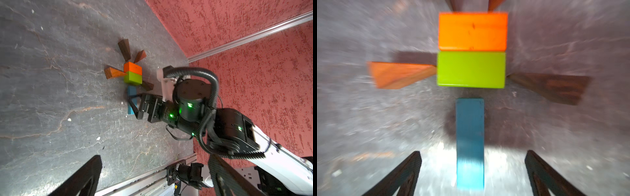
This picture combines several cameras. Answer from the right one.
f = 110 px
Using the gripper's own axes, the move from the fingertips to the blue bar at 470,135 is zero centimetres to the left, zero centimetres up and two centimetres forward.
